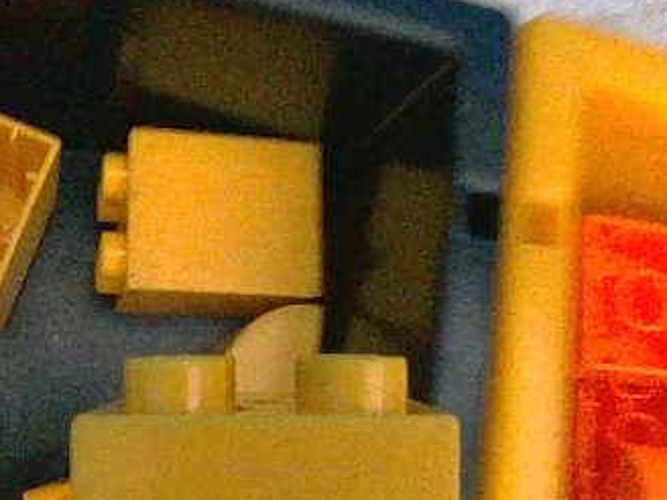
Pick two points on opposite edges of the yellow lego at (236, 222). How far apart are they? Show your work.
Physical span ≈ 4.6 cm
Edge pixels: (99, 219), (319, 225)
Span in pixels = sqrt((319 - 99)^2 + (225 - 219)^2) = 220 px
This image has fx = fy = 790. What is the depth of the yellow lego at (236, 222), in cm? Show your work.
Distance from the camera = focal length * physical span / span in pixels = 790 * 4.6 / 220 = 16.5 cm
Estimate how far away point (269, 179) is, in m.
0.155
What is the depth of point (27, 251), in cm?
15.7
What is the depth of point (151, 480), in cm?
6.5
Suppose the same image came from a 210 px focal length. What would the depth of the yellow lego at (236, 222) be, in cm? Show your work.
Distance from the camera = focal length * physical span / span in pixels = 210 * 4.6 / 220 = 4.4 cm
